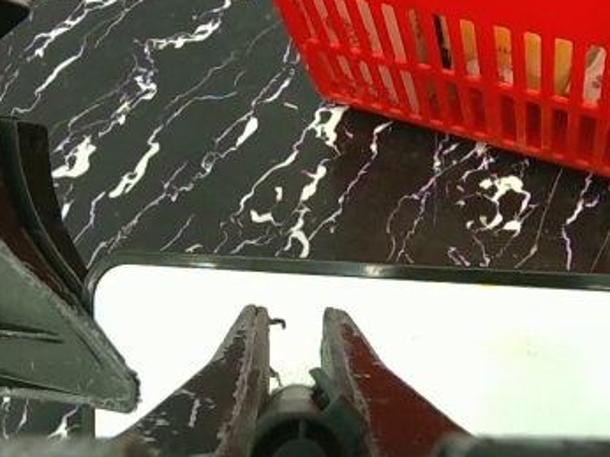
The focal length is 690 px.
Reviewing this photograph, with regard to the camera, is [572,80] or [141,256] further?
[572,80]

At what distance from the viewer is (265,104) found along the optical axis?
1.628 feet

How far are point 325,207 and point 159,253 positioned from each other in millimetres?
191

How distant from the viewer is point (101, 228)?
1.525 feet

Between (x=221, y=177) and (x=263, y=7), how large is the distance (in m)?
0.172

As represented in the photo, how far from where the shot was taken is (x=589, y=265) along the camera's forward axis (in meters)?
0.370

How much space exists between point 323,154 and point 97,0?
30.0 centimetres

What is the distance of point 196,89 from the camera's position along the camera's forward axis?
0.523m

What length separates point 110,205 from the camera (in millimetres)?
475

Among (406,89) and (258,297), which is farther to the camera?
(406,89)

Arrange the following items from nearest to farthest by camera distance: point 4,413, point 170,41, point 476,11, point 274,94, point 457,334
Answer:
point 457,334
point 476,11
point 4,413
point 274,94
point 170,41

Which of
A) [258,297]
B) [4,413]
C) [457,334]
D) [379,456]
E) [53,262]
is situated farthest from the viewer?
[4,413]

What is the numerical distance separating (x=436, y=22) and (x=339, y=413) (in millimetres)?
303

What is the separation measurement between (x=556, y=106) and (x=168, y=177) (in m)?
0.256

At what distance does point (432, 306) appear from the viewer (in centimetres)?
22.8

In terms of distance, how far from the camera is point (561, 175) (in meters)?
0.406

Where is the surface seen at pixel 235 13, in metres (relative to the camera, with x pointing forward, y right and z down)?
(0.565, -0.057, -0.175)

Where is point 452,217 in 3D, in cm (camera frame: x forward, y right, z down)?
(40.6, 8.7, -0.6)

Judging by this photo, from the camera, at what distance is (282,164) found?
460 millimetres

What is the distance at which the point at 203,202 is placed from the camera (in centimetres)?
45.7

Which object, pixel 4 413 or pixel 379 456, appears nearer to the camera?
pixel 379 456

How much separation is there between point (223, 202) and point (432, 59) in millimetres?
164

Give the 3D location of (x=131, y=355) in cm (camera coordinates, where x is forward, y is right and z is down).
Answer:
(25.8, -6.5, 4.8)
